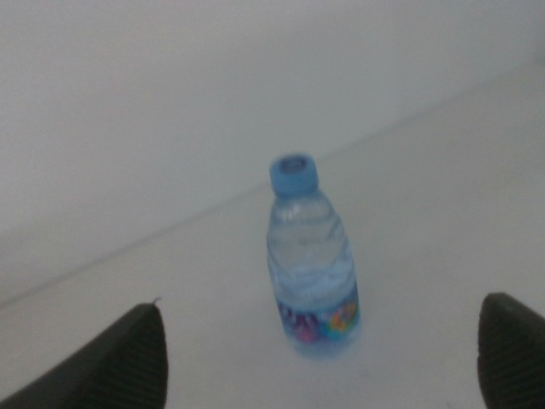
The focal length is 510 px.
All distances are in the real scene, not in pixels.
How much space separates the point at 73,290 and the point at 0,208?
108 mm

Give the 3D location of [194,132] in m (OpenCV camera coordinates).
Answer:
(-0.084, -0.078, 0.567)

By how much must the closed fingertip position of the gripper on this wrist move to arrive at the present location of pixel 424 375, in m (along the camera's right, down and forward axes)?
(0.101, 0.099, 0.260)

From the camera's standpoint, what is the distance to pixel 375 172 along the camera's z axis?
0.61 m

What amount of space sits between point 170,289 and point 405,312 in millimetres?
232

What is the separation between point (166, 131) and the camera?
552 millimetres

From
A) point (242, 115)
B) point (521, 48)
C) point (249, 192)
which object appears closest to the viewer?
point (242, 115)

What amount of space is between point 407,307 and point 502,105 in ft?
1.25

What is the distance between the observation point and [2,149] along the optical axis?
0.49 metres

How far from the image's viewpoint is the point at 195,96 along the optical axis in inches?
21.58

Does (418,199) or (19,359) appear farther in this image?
(418,199)

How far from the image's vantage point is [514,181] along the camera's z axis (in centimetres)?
53.7

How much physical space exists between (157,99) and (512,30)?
518mm

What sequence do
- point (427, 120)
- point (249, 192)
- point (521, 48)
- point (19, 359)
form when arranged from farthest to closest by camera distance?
point (521, 48)
point (427, 120)
point (249, 192)
point (19, 359)

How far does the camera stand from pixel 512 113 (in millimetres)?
652

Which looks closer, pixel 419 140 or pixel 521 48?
pixel 419 140

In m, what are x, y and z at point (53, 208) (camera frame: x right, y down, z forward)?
(-0.218, 0.004, 0.537)

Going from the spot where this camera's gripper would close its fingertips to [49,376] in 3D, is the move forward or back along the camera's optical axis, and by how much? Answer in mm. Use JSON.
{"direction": "back", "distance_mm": 30}

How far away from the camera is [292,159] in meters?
0.34

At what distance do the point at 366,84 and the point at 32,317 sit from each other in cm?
45.6

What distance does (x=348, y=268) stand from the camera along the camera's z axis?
38.0 centimetres

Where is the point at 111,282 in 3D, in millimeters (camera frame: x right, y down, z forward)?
(-166, 81, 548)

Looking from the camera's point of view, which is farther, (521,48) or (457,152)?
(521,48)

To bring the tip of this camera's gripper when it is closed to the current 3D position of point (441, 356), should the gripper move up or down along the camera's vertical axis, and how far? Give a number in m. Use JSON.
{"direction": "down", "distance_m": 0.087}

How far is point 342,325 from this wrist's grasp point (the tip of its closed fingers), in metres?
0.29

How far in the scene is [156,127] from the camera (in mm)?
545

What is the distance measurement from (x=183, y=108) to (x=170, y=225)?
14.1cm
